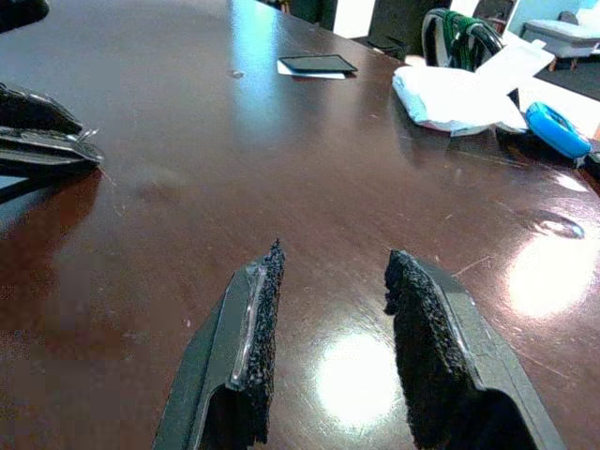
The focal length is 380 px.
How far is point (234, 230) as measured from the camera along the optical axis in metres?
0.225

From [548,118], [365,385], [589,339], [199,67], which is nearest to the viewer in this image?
[365,385]

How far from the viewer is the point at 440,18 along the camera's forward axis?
2.665 ft

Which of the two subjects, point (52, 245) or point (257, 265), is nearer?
point (257, 265)

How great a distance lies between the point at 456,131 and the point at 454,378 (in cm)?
31.8

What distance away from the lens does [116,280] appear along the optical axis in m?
0.186

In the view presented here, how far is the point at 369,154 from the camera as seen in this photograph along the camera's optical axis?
315mm

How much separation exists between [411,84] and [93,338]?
0.353 meters

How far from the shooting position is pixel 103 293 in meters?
0.179

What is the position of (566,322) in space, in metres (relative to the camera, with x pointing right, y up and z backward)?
(0.139, -0.053, -0.195)

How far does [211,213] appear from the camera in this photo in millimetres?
233

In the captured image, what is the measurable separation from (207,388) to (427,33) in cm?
101.0

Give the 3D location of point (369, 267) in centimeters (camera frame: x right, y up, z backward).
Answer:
(4.0, -2.6, -21.3)

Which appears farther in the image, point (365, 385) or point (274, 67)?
point (274, 67)

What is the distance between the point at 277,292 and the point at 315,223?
0.143 m

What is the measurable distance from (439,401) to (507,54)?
1.366 feet

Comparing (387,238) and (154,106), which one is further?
(154,106)

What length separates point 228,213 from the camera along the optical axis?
9.26 inches

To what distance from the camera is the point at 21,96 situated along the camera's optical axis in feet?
0.704

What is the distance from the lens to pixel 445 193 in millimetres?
280

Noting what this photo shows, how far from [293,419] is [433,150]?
10.28 inches

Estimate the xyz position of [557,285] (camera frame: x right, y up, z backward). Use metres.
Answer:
(0.148, -0.037, -0.216)

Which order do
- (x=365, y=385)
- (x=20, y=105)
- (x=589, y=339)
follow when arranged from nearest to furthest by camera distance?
(x=365, y=385) < (x=589, y=339) < (x=20, y=105)
